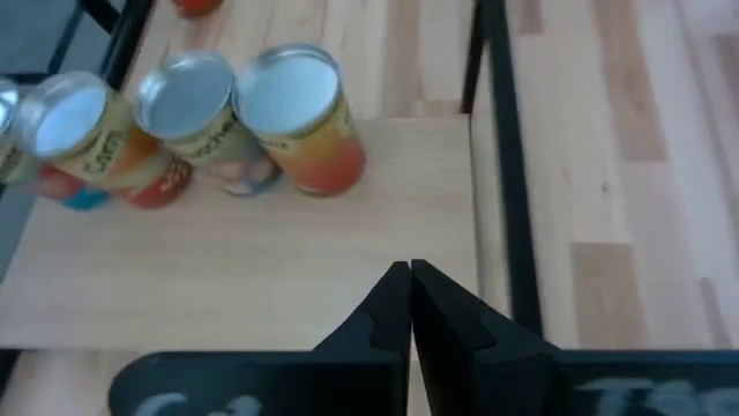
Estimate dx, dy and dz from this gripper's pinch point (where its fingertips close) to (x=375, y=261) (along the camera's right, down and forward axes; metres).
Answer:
(-0.008, 0.019, 0.176)

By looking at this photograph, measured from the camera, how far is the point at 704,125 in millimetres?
328

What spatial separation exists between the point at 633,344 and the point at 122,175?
398mm

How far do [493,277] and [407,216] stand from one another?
0.294 ft

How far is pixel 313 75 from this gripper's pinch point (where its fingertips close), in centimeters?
16.9

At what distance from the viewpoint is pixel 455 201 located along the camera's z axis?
0.962 feet

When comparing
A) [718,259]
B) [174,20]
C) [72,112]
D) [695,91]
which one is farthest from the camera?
[174,20]

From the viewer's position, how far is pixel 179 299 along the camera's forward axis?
0.984 feet

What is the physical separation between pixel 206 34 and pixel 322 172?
1.097ft

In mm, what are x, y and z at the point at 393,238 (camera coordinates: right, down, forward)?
(15, 21, 290)

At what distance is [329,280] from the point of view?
0.285 meters

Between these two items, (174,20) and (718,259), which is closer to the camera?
(718,259)

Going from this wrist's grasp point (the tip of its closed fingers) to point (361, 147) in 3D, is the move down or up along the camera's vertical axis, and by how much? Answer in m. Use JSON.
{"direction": "up", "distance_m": 0.071}

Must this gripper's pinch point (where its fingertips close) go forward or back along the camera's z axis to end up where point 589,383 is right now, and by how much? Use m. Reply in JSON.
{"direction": "back", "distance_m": 0.074}

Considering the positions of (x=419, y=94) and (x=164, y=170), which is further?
(x=419, y=94)

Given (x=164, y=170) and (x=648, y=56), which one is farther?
(x=648, y=56)

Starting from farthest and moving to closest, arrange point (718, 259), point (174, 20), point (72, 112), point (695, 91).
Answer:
point (174, 20)
point (695, 91)
point (718, 259)
point (72, 112)

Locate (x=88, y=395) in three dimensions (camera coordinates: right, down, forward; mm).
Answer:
(-248, 160, 322)

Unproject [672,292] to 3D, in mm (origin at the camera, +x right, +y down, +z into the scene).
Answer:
(230, 62, 284)

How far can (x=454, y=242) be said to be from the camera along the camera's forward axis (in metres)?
0.281

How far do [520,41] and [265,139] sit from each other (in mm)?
307

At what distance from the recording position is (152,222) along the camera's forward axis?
13.01 inches

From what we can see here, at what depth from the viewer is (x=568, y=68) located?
37.1cm

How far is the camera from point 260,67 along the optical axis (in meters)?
0.241

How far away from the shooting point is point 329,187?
29.2 cm

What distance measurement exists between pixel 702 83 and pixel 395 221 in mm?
317

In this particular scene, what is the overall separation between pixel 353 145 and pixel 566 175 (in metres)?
0.195
